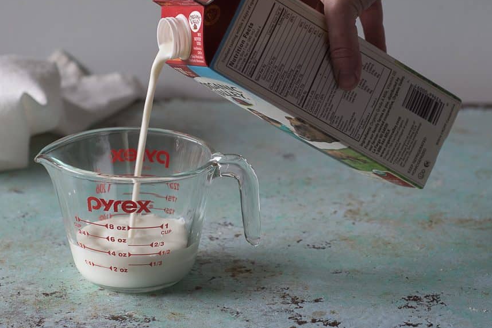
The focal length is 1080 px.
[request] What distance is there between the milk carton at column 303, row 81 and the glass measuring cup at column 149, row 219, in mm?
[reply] 132
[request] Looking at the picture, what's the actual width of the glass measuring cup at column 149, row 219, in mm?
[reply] 122
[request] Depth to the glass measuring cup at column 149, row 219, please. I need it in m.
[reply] 0.666
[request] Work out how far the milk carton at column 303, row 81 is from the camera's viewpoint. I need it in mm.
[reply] 629
